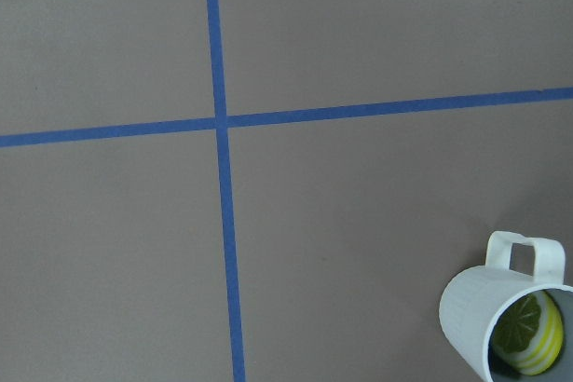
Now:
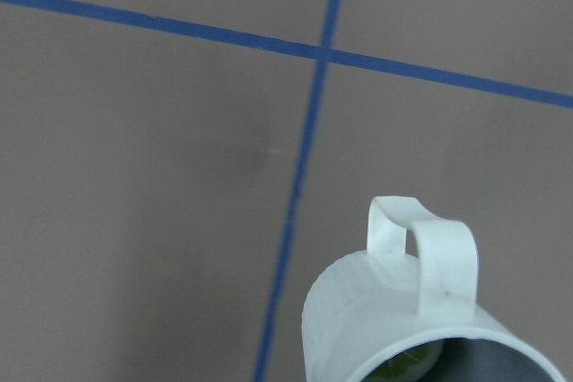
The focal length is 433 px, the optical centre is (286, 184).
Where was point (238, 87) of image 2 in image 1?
out of view
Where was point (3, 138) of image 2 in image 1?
[446, 228]
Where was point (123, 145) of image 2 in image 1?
[550, 208]
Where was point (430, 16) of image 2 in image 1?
out of view
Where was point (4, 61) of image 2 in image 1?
[434, 161]
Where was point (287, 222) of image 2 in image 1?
out of view
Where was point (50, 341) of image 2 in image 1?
out of view
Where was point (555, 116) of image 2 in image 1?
out of view
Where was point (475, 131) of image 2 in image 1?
out of view
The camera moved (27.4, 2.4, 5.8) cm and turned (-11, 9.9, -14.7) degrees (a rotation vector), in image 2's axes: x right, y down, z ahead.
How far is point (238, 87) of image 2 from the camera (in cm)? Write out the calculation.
Same point in image 1: out of view, so can't triangulate
Depth by eye ≈ 33.3 cm
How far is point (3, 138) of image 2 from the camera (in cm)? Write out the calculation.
Same point in image 1: (446, 228)
Lens distortion: small
With the camera's turn undone = (446, 228) rotated by (11, -9.9, 14.7) degrees = (360, 173)
Disparity in x = 360 - 3 = 357 px
Pixels from centre = 360 - 286 = 74 px
Depth = (focal length * move right - pixels from centre * move ahead) / disparity = (433 * 27.4 - 74 * 5.8) / 357 = (11864.2 - 429.2) / 357 = 11435 / 357 = 32.0 cm
